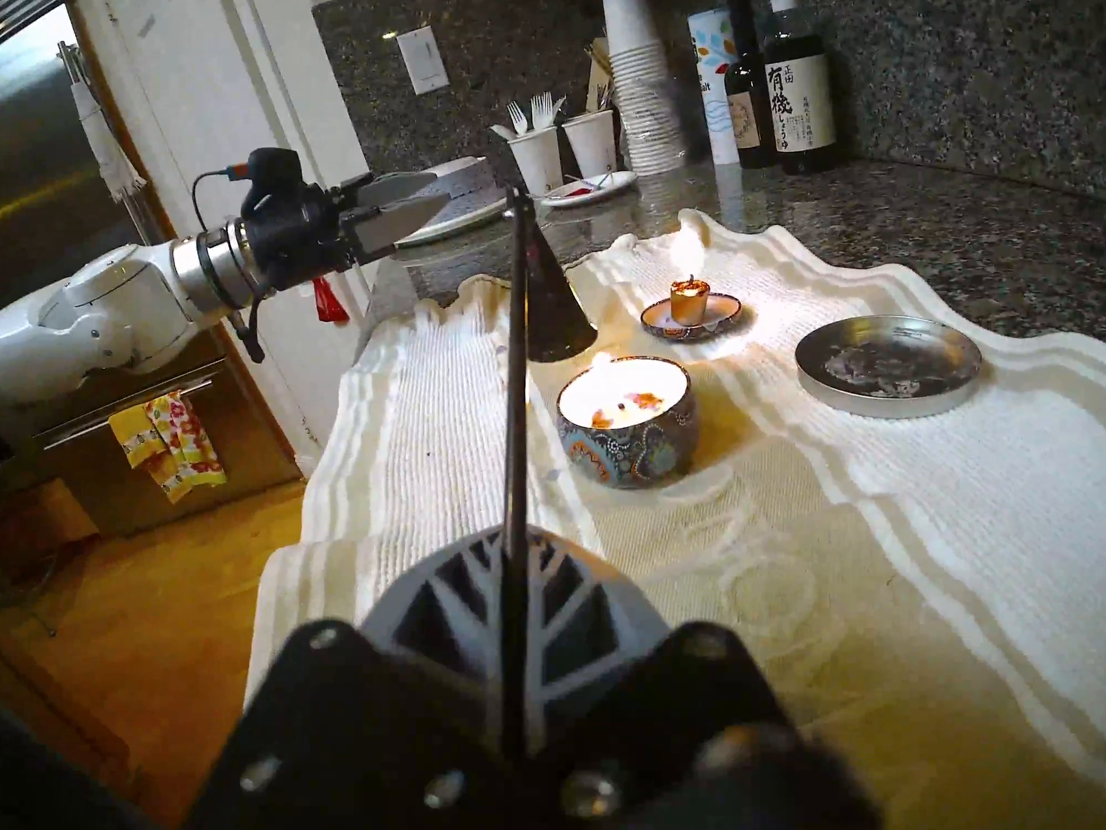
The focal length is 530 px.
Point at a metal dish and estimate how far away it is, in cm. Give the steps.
Location: (876, 366)
Opposite edges: (797, 366), (981, 366)
Apparent size = 981 - 797 = 184 px
Physical size ≈ 8.1 cm
Distance from the camera = focal length × physical size / apparent size = 530 × 8.1 / 184 = 23.3 cm
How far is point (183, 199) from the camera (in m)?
1.553
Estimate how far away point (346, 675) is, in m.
0.068
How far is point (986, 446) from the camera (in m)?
0.178
